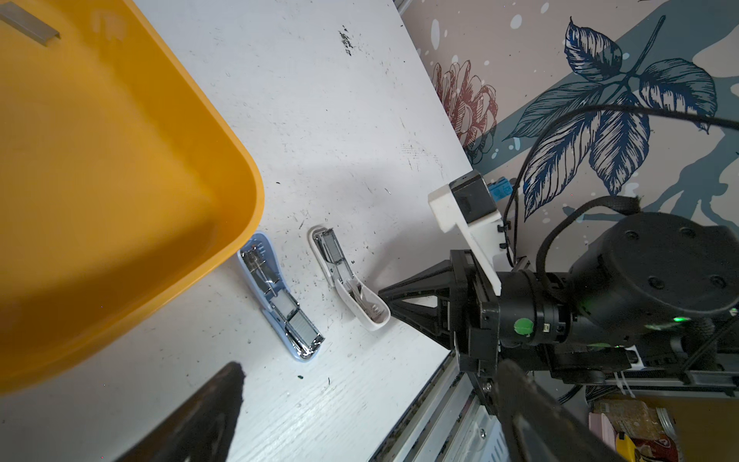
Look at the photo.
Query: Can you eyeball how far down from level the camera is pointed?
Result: 44 deg
